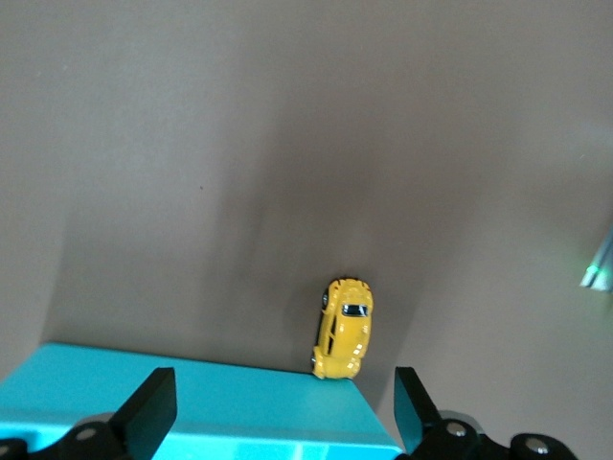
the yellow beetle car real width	4.9 centimeters
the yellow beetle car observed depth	35.5 centimeters
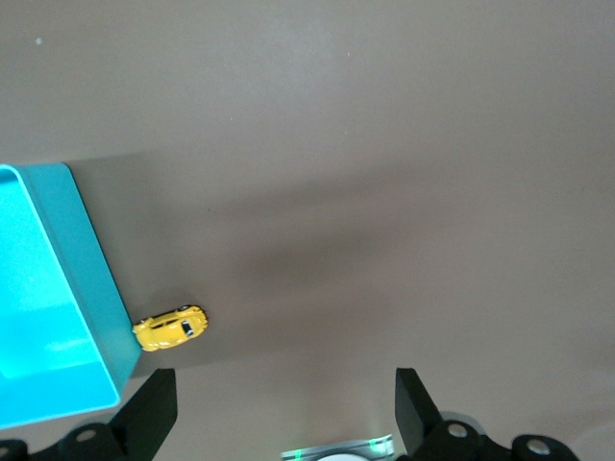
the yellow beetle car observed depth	54.2 centimeters
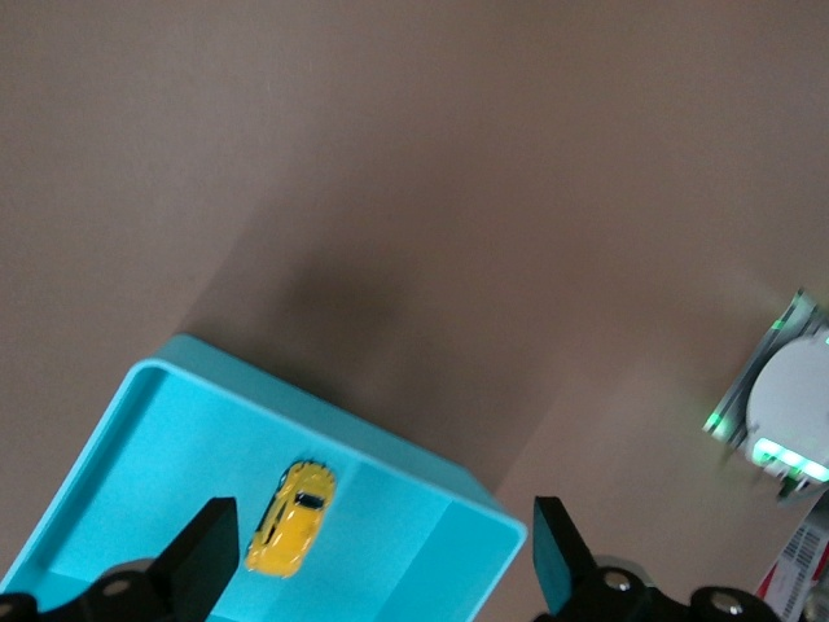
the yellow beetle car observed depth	40.8 centimeters
